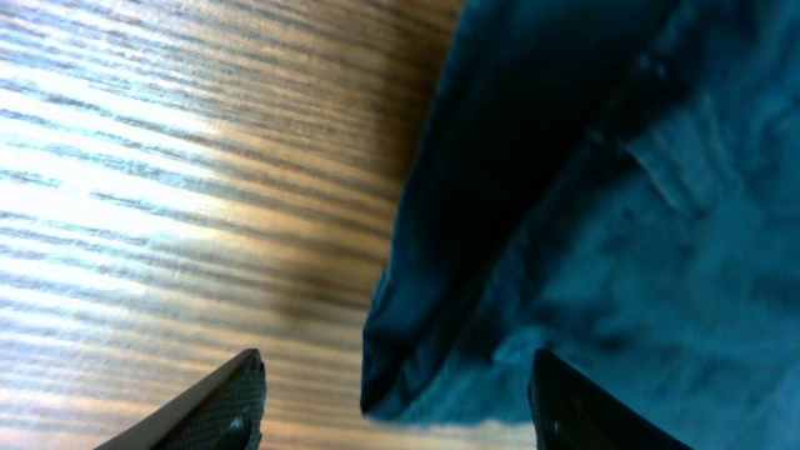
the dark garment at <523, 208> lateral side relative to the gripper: Right
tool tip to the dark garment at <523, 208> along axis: 1.6 cm
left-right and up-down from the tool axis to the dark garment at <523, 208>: Right: 3.0 cm, up: 3.4 cm
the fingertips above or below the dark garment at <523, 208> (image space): Below
